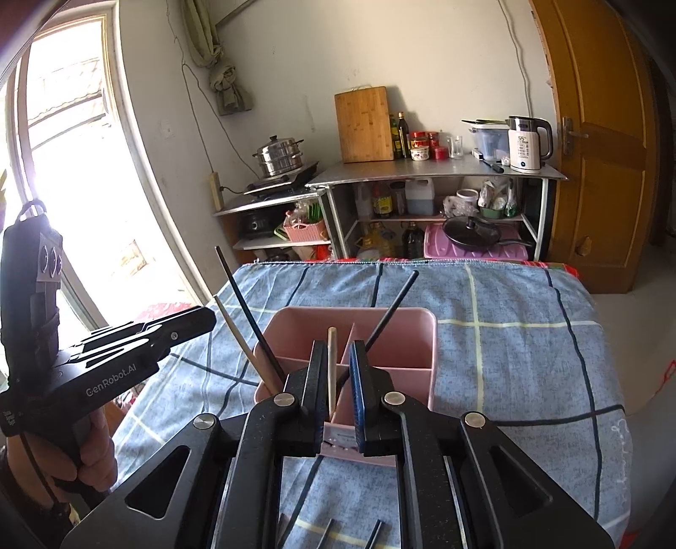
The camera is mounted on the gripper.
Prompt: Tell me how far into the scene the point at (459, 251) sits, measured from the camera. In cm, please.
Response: around 115.4 cm

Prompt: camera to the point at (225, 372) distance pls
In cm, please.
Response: around 37.3 cm

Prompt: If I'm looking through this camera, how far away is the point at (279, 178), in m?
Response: around 1.252 m

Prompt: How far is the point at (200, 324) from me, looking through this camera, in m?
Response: around 0.163 m

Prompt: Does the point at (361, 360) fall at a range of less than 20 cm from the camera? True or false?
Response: true

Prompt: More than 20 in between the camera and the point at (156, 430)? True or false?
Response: false

